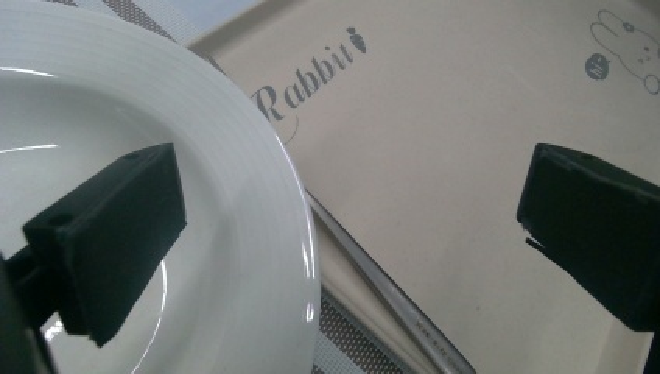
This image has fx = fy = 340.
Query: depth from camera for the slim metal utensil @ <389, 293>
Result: 0.155 meters
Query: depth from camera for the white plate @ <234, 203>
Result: 0.129 meters
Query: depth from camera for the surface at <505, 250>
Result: 0.179 meters
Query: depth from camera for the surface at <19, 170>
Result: 0.135 meters
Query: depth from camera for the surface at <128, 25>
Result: 0.138 meters
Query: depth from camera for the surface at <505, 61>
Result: 0.226 meters
